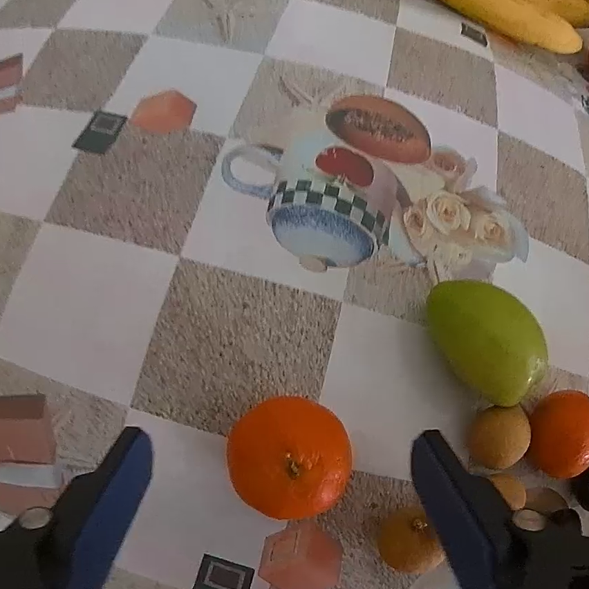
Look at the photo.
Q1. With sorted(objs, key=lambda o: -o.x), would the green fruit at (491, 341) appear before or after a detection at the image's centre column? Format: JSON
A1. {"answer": "before"}

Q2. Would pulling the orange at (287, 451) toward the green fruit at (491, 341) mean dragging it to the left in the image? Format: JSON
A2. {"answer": "no"}

